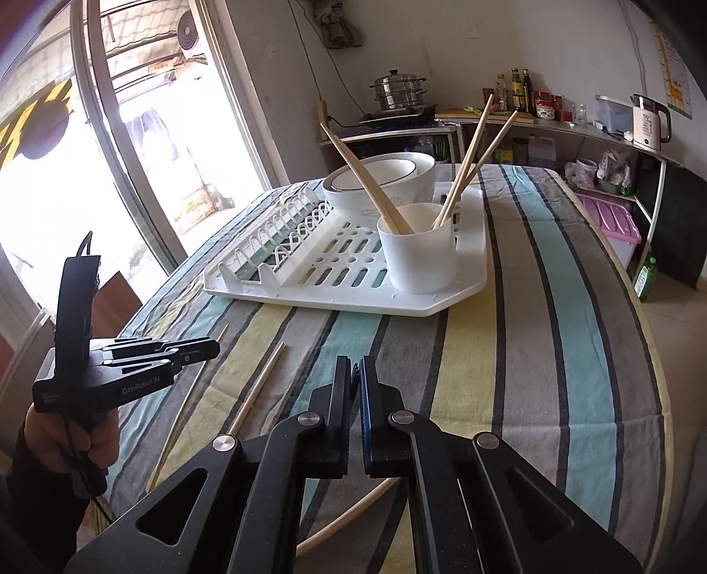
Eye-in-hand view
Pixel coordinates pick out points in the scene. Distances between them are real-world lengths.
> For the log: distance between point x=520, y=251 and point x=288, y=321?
Around 11 in
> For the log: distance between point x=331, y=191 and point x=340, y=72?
Around 64 in
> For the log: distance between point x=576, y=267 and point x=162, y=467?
Around 18 in
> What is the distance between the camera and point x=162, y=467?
Around 7 in
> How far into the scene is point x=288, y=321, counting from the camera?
Around 11 in
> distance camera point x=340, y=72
Around 51 in
